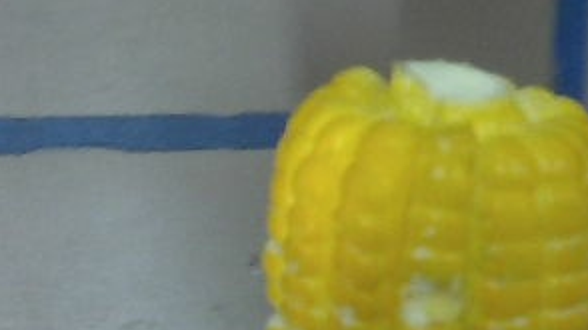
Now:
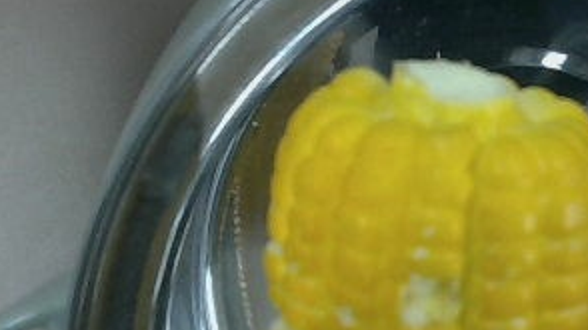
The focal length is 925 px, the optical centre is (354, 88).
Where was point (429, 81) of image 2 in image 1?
moved
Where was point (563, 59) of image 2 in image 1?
out of view
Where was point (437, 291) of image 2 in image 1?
moved
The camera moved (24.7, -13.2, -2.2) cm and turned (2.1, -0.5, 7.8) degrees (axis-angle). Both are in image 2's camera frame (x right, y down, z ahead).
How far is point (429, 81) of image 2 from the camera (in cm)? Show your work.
Match in image 1: it moved, so can't triangulate
Estimated depth ≈ 14.5 cm
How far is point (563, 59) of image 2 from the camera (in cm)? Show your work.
Match in image 1: out of view, so can't triangulate
Estimated depth ≈ 27.1 cm
